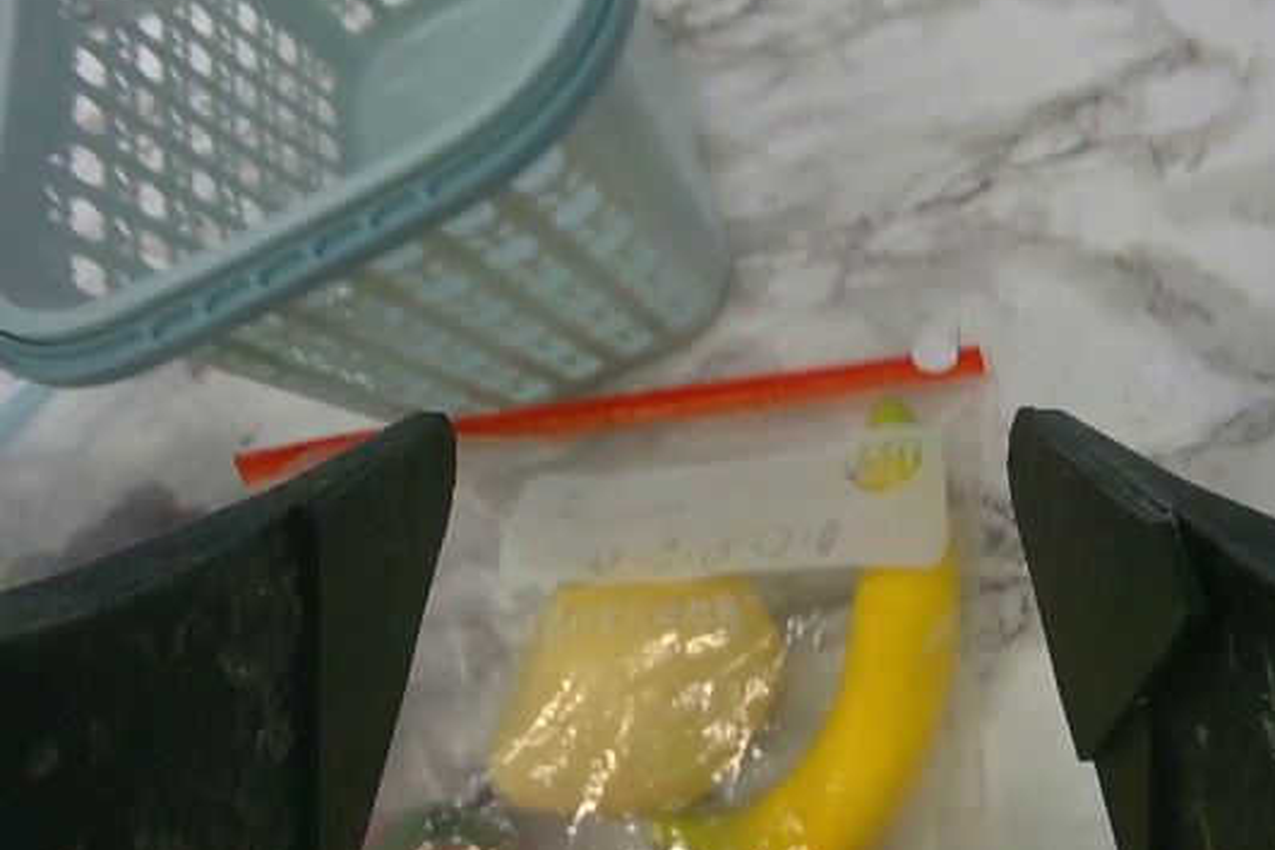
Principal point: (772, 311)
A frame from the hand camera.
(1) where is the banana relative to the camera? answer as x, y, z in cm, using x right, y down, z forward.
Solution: [2.9, 11.3, 26.2]
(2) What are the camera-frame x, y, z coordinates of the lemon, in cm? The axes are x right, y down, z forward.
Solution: [-3.7, 10.5, 26.0]
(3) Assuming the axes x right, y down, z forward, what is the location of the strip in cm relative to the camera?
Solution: [-5.4, 3.5, 34.4]
